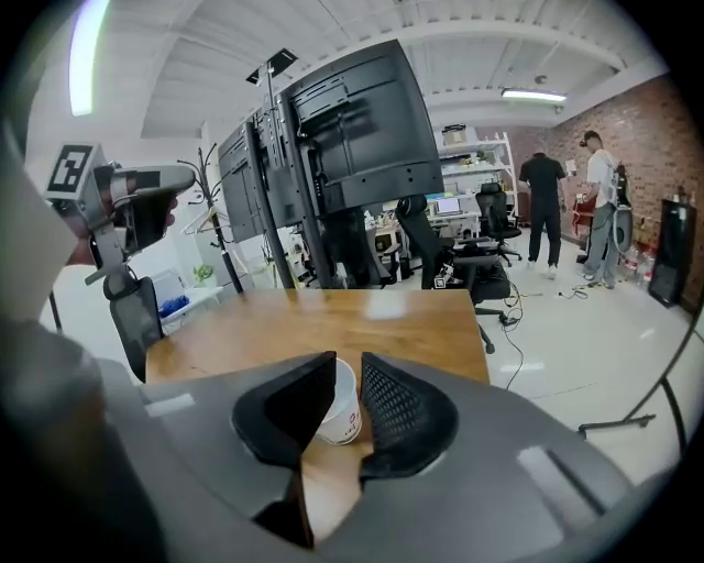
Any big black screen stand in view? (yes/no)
Yes
